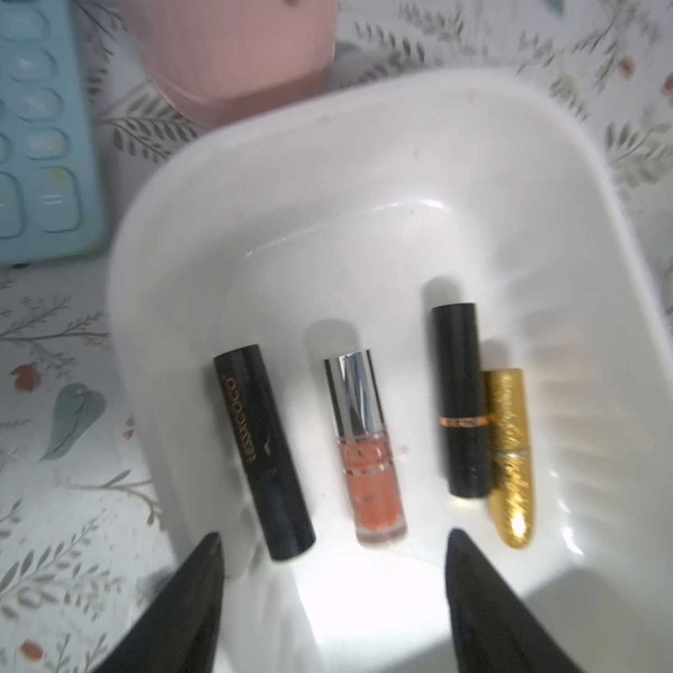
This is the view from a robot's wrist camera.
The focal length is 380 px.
Operator: Making a two-panel strip of the gloss tube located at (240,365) and the gold lipstick arranged as they are in the photo, which panel goes on the left, the gloss tube or the gold lipstick?
Robot: The gloss tube
Operator: If a cloth is pulled across the picture starting from the left edge, which gets covered first: the gloss tube or the gold lipstick?
Robot: The gloss tube
